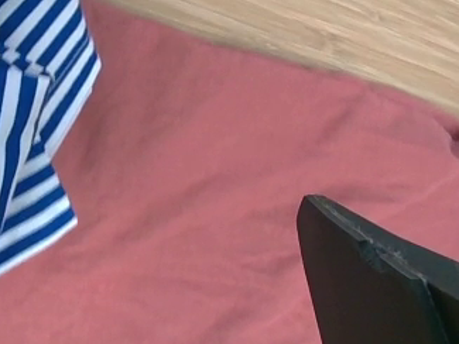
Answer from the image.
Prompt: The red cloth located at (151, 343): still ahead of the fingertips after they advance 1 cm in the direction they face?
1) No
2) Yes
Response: 2)

